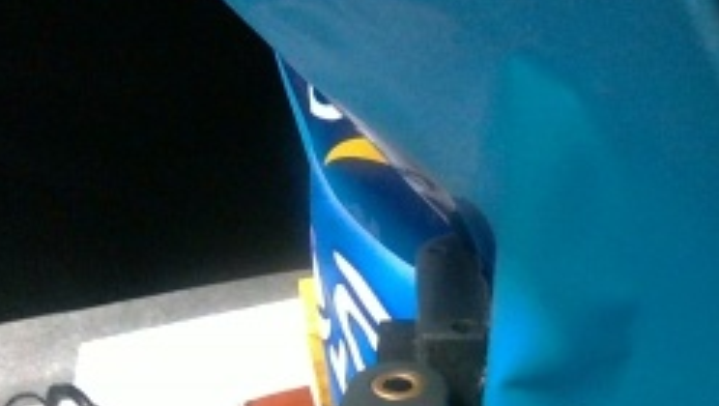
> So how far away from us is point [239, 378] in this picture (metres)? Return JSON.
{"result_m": 0.550}
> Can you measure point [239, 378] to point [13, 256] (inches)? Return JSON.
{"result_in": 33.5}
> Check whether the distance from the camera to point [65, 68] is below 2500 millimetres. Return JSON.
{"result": true}
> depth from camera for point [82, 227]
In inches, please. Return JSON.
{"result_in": 47.4}
